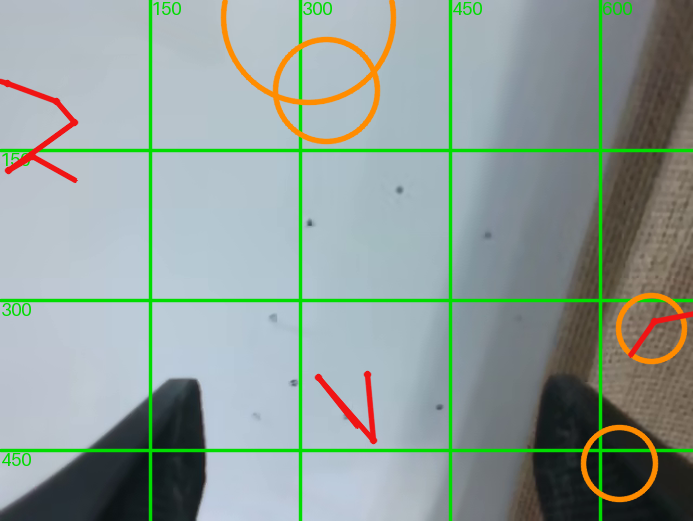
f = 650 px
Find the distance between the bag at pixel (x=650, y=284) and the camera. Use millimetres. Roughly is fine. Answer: 190
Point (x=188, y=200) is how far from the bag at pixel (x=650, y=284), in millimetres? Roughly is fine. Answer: 146
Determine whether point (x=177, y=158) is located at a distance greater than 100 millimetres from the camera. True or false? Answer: true
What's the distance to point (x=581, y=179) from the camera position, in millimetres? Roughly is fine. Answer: 218
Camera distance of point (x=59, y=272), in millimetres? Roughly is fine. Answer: 225
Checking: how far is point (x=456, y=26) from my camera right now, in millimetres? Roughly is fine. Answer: 203
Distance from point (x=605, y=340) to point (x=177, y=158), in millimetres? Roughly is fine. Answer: 145
